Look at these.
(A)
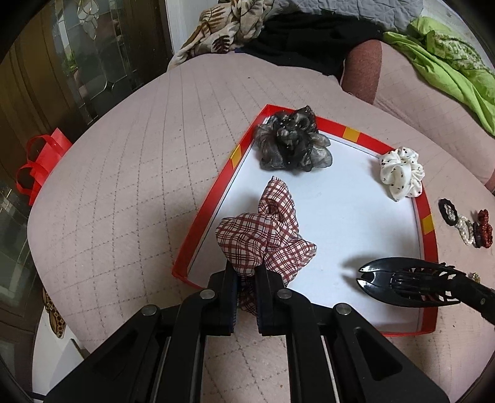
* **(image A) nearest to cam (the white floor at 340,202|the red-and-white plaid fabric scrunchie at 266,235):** The red-and-white plaid fabric scrunchie.
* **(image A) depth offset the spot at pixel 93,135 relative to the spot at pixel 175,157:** 0.064 m.
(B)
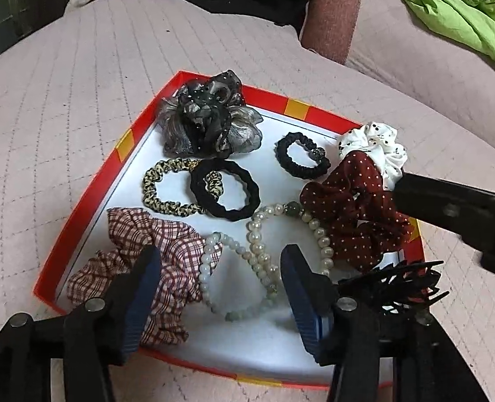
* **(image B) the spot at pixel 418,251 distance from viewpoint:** 0.205 m.
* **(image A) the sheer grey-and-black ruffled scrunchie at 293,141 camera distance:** 0.185 m.
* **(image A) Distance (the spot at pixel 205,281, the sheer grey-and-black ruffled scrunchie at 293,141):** 0.159 m.
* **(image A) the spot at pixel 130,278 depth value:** 0.151 m.
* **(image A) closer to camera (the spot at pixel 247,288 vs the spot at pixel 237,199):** The spot at pixel 247,288.
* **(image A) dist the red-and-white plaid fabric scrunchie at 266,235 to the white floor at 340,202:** 0.130 m.
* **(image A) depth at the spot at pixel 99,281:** 0.147 m.
